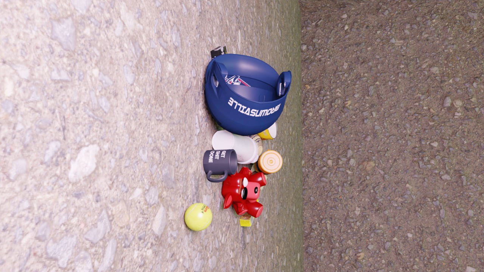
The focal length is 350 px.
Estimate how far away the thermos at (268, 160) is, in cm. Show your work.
Edge pixels: (254, 165), (282, 165)
Physical size across the line of sight ≈ 10.1 cm
Apparent size = 282 - 254 = 28 px
Distance from the camera = focal length * physical size / apparent size = 350 * 10.1 / 28 = 126.2 cm
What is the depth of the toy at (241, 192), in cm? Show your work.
Edge pixels: (243, 167), (243, 214)
Physical size across the line of sight ≈ 15.2 cm
Apparent size = 214 - 167 = 47 px
Distance from the camera = focal length * physical size / apparent size = 350 * 15.2 / 47 = 113.2 cm
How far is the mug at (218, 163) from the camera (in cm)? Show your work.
Edge pixels: (203, 165), (237, 165)
Physical size across the line of sight ≈ 9.6 cm
Apparent size = 237 - 203 = 34 px
Distance from the camera = focal length * physical size / apparent size = 350 * 9.6 / 34 = 98.8 cm
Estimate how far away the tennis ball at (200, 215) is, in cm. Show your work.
Edge pixels: (184, 216), (212, 216)
Physical size across the line of sight ≈ 6.8 cm
Apparent size = 212 - 184 = 28 px
Distance from the camera = focal length * physical size / apparent size = 350 * 6.8 / 28 = 85.0 cm
